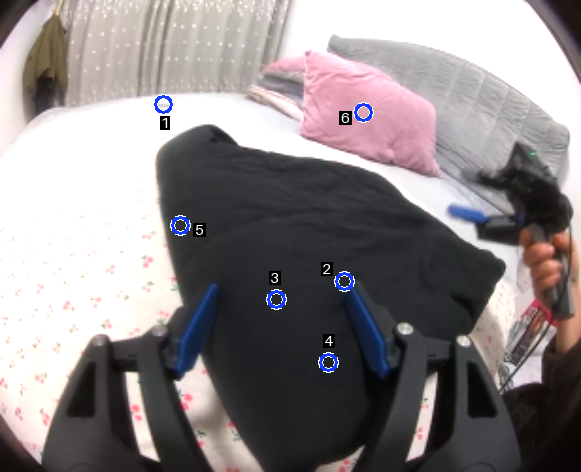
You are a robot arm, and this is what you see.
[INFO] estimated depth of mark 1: 72.3 centimeters
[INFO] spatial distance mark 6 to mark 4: 71.8 centimeters
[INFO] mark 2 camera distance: 12.7 centimeters
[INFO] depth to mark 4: 8.7 centimeters
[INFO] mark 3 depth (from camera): 11.2 centimeters
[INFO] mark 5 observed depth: 17.3 centimeters
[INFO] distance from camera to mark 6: 60.7 centimeters
